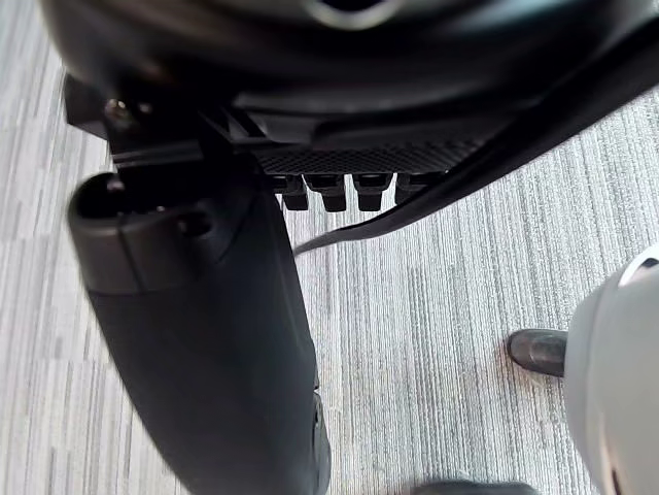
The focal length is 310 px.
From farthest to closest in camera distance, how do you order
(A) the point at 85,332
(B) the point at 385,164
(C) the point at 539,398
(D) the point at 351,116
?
(A) the point at 85,332
(C) the point at 539,398
(B) the point at 385,164
(D) the point at 351,116

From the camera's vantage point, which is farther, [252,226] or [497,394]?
[497,394]

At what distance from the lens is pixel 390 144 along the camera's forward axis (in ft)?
0.208

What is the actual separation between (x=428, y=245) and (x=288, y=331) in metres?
0.537

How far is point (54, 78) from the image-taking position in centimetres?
114.1

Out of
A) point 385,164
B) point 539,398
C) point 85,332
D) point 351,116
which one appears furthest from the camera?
point 85,332

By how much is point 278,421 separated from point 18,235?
141.9 cm

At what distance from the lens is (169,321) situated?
50mm

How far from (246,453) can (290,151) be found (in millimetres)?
65

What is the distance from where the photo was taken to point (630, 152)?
510 mm

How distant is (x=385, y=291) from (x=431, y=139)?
0.531 metres

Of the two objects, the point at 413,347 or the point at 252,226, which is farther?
the point at 413,347

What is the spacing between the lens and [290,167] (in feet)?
0.234

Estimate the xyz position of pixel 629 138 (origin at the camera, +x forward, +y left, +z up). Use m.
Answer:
(0.513, -0.491, 0.190)

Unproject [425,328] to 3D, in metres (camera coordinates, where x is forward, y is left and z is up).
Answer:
(0.548, -0.156, -0.136)

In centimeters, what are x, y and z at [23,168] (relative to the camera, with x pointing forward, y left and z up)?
(108.6, 113.6, 30.0)

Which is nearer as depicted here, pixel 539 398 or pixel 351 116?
pixel 351 116

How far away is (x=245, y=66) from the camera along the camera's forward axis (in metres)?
0.044

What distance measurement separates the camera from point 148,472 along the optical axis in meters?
0.651

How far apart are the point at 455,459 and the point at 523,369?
0.598 ft

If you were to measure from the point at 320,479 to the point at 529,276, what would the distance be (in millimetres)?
539

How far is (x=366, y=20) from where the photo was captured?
0.041 meters

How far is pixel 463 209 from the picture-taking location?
0.566 metres
